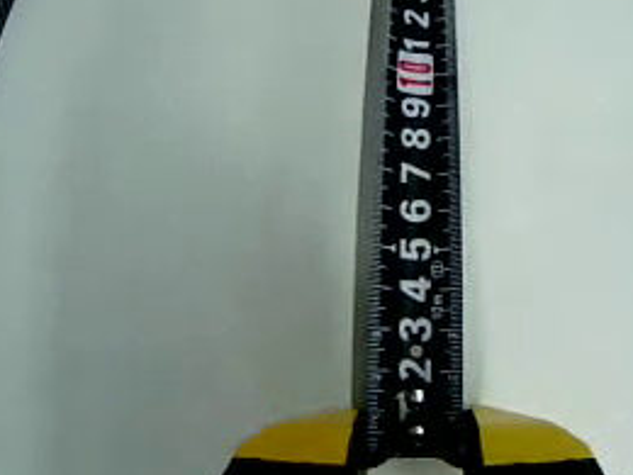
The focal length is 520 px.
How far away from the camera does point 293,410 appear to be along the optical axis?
13.5 cm

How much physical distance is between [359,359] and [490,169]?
6.4 centimetres

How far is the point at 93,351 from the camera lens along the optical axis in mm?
148

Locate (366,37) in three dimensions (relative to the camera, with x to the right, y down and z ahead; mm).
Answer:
(15, -63, 154)

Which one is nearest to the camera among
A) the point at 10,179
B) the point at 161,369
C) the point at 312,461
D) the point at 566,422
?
the point at 312,461

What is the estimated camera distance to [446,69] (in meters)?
0.138

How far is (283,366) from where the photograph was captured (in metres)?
0.138

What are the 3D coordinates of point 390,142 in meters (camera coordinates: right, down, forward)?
(0.019, -0.025, 0.134)

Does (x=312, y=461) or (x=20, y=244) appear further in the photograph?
(x=20, y=244)

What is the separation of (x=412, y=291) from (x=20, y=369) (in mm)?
131

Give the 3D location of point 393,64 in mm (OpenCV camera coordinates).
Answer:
(21, -49, 139)

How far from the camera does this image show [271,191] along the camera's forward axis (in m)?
0.148

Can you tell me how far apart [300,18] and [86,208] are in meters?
0.094

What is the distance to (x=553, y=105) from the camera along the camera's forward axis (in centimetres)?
13.9

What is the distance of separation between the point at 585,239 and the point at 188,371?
0.118m

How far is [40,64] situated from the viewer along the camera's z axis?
17.6 centimetres

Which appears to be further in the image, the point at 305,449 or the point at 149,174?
the point at 149,174

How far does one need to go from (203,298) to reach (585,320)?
0.106 m

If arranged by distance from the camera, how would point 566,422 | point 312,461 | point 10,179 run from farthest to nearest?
point 10,179
point 566,422
point 312,461

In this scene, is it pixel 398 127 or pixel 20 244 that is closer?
pixel 398 127

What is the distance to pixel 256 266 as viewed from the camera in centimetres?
14.5

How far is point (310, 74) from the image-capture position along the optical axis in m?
0.154
